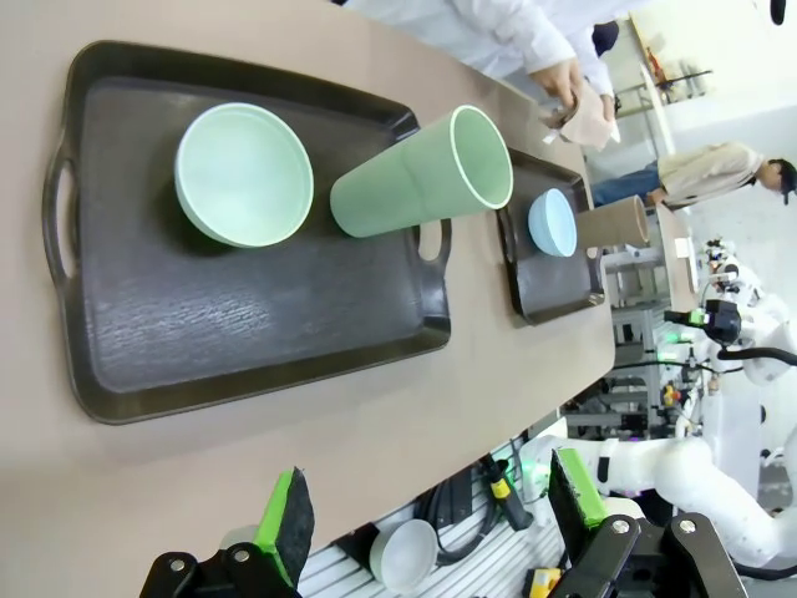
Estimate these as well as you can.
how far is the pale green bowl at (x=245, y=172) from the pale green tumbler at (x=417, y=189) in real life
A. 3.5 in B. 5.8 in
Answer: B
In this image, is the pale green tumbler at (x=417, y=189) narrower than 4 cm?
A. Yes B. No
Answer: B
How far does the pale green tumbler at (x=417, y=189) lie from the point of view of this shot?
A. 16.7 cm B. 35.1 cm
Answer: B
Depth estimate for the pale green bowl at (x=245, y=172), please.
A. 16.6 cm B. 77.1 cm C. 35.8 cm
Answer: C
